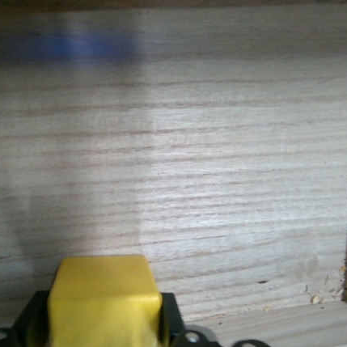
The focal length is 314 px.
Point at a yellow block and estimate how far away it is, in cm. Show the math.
Position in the image: (102, 319)
Edges: (48, 321), (158, 321)
Apparent size = 158 - 48 = 110 px
Physical size ~ 4.7 cm
Distance = focal length * physical size / apparent size = 314 * 4.7 / 110 = 13.4 cm
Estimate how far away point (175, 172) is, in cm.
17.4
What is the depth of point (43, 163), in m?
0.16
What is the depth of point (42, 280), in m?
0.17
